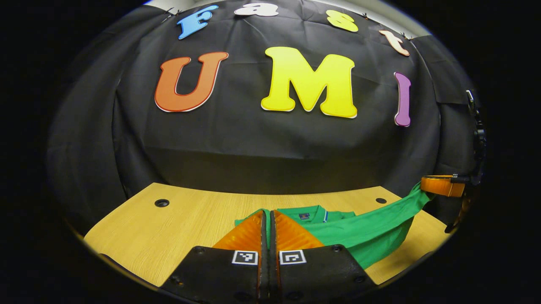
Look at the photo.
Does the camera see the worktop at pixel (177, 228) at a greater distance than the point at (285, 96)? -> no
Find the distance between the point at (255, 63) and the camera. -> 35.1 centimeters
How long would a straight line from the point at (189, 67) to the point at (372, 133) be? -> 75.0 centimeters
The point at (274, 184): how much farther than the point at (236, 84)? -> 8.6 centimeters
